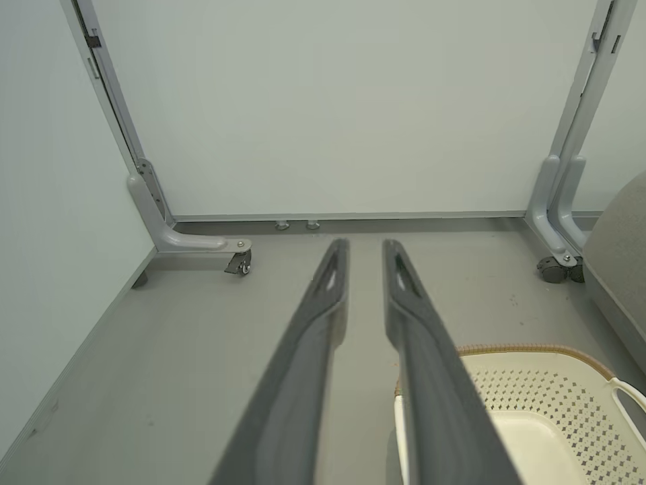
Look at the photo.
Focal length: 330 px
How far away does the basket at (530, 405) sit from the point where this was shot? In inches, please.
Approx. 19.7 inches
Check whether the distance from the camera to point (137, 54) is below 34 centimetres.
No
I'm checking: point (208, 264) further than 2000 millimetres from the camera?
No
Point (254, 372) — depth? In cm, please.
Approx. 63.4 centimetres
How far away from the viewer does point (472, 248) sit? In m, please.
Approx. 0.889 metres
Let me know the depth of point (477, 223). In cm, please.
Approx. 98.4 centimetres
